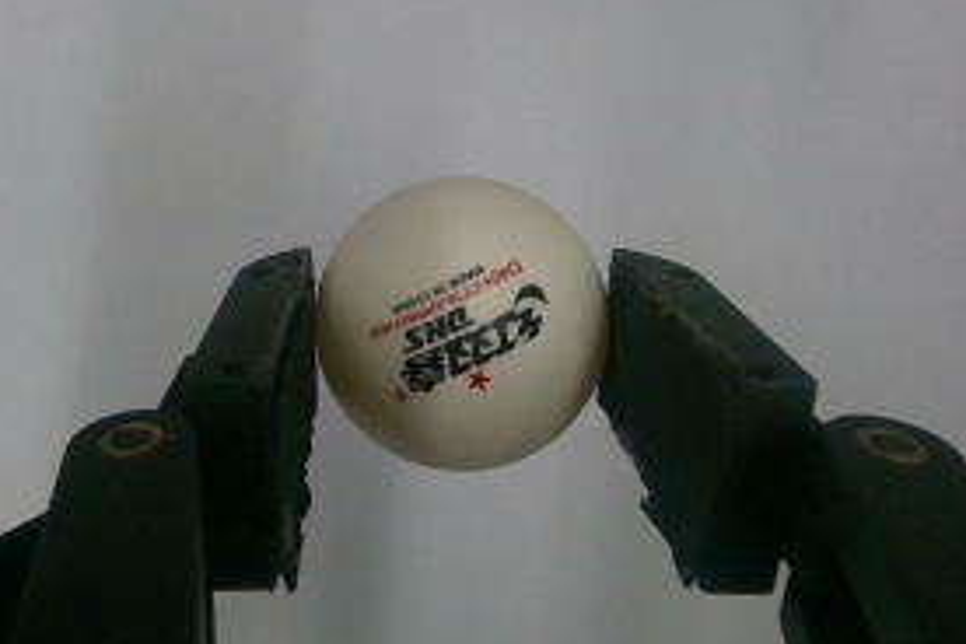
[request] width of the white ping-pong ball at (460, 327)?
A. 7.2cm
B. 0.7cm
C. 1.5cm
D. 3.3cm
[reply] D
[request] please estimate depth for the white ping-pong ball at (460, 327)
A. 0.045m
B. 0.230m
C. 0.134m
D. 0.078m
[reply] D
